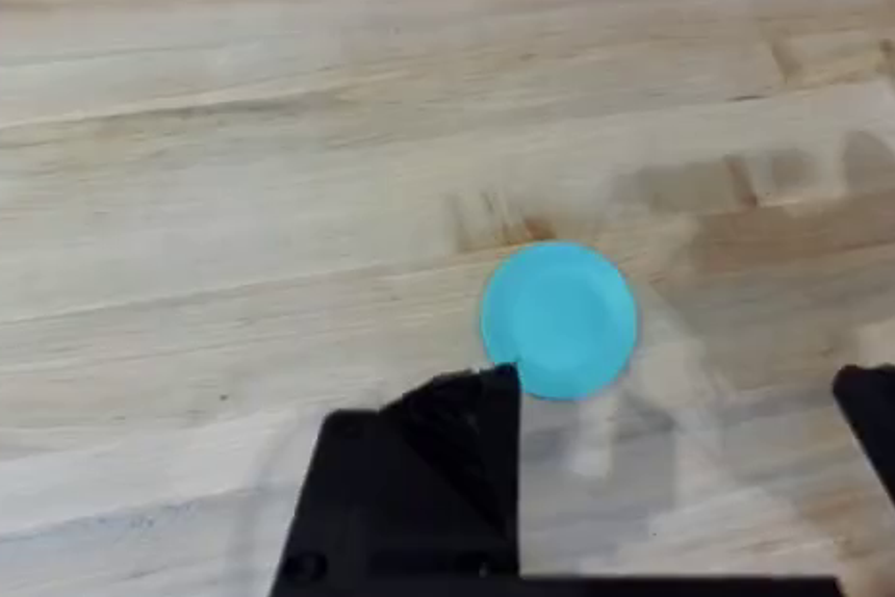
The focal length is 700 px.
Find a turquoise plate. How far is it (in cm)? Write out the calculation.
Pixel: (561, 318)
Edges: (559, 241), (559, 399)
Span in pixels = 399 − 241 = 158 px
Real span ≈ 11.6 cm
Depth = focal length × real span ÷ span in pixels = 700 × 11.6 ÷ 158 = 51.4 cm
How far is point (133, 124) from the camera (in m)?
0.501
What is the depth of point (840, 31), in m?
0.578
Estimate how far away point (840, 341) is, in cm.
54.1
